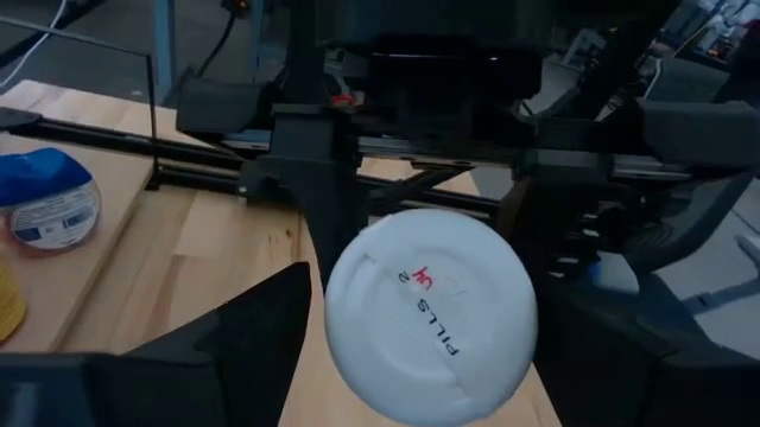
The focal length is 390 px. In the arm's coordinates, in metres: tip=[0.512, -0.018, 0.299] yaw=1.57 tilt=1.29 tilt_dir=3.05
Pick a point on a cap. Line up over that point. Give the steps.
Cap: pixel (431, 324)
Spot straight below the gripper: (417, 284)
Error right in the image ≈ -0.001 m
Error up in the image ≈ -0.021 m
Image right, in the arm's axes = (cos(yaw), sin(yaw)) = (cos(1.57), sin(1.57)) = (0.001, 1.000)
Image up, in the arm's axes = (-sin(yaw), cos(yaw)) = (-1.000, 0.001)
Move = error right × image right + error up × image up = -0.001 × (0.001, 1.000) + (-0.021) × (-1.000, 0.001) = (0.021, -0.001) m
Goal = tip + move = (0.512, -0.018) + (0.021, -0.001) = (0.533, -0.019) m
Distance to move = √(0.021² + (-0.001)²) = 0.021 m
Lined up to begin with (within 0.02 m)? 0.021 ≥ 0.02, so no
